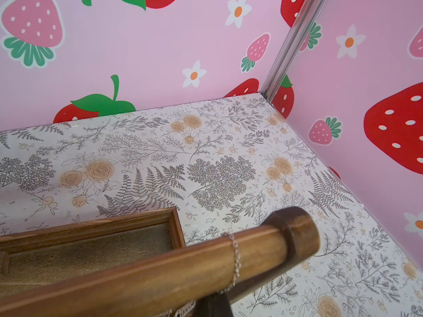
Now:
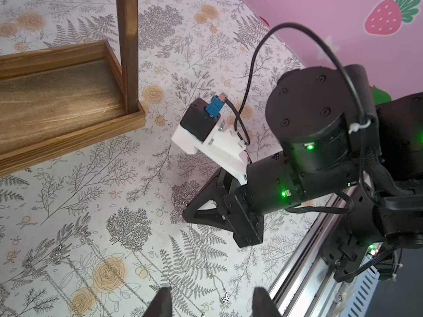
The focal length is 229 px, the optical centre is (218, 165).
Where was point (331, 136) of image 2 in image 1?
moved
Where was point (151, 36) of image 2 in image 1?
[221, 192]
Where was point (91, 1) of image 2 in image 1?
[165, 149]
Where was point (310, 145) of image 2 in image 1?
out of view
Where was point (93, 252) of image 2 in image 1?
out of view
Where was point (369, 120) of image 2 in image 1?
moved
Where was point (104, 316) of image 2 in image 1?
out of view
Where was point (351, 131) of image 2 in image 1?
out of view
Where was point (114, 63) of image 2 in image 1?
[178, 240]
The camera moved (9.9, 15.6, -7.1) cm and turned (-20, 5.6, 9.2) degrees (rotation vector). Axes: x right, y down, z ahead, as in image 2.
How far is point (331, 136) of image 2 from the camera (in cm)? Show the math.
Match in image 1: it moved, so can't triangulate
Depth ≈ 15.5 cm
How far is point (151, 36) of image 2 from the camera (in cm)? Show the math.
Match in image 1: (221, 192)
Lens distortion: small, but non-square pixels can throw off triangulation
Depth ≈ 47.3 cm
